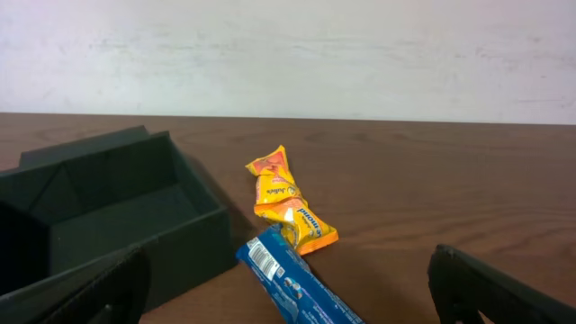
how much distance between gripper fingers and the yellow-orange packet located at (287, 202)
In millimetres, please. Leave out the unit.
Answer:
229
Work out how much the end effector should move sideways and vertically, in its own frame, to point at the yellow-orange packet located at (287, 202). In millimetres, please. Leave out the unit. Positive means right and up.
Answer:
1, -105
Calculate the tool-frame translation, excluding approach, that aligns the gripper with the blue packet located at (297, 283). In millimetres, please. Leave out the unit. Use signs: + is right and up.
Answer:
9, -113
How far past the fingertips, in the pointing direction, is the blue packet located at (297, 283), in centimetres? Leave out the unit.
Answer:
9.7
